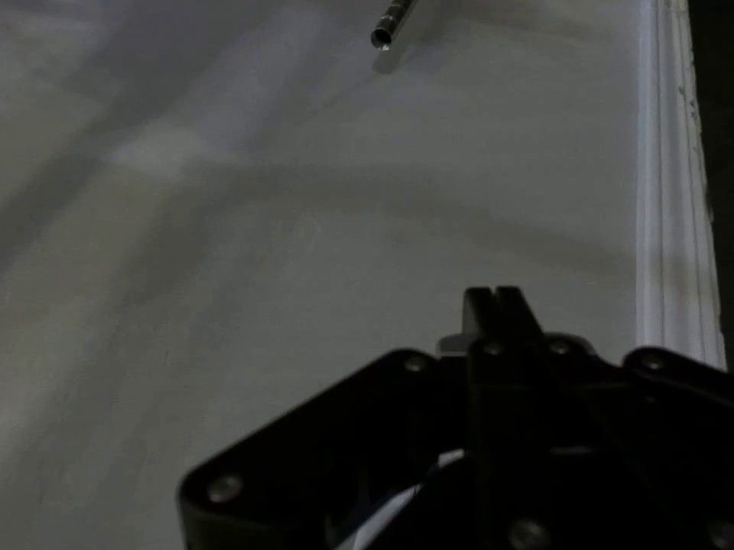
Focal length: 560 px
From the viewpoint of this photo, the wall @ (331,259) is 0.404m away.
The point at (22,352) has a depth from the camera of 0.354m.
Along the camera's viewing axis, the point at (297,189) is 0.440m out.
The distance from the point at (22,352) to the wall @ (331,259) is 0.200m.
